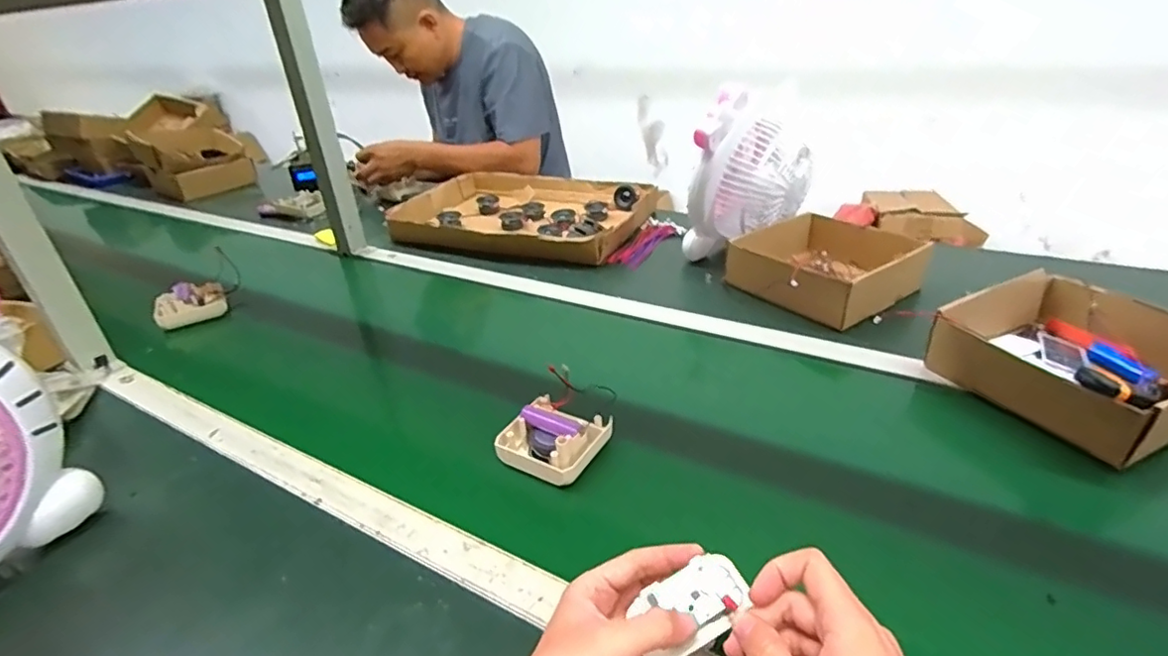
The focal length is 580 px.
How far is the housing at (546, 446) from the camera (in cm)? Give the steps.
Edges: (510, 421), (595, 457)
Real span: about 9.2 cm
Span in the image = sqrt((595 - 510)^2 + (457 - 421)^2) = 92 px
Distance = focal length * real span / span in the image = 580 * 9.2 / 92 = 58.0 cm
